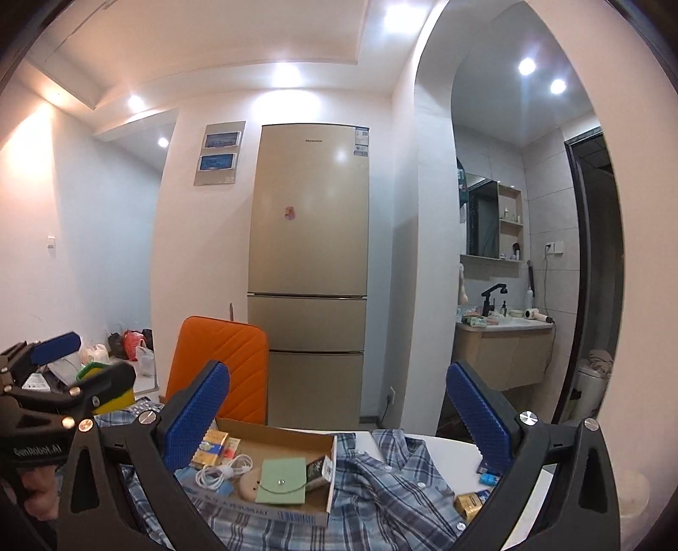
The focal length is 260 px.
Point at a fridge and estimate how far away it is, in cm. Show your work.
Location: (307, 293)
Opposite edges: (248, 275), (367, 277)
Size in pixels = √((367 - 248)² + (277 - 275)²) = 119 px
Physical size ≈ 50.8 cm
Distance from the camera = focal length × physical size / size in pixels = 260 × 50.8 / 119 = 111.0 cm
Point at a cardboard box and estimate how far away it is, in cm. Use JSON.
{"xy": [262, 442], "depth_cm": 40.8}
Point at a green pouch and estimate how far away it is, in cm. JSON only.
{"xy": [283, 477], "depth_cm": 29.8}
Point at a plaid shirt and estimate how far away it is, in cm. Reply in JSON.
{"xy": [394, 504], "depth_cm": 24.8}
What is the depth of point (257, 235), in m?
1.07
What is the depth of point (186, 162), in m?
1.49
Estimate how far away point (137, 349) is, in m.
1.95
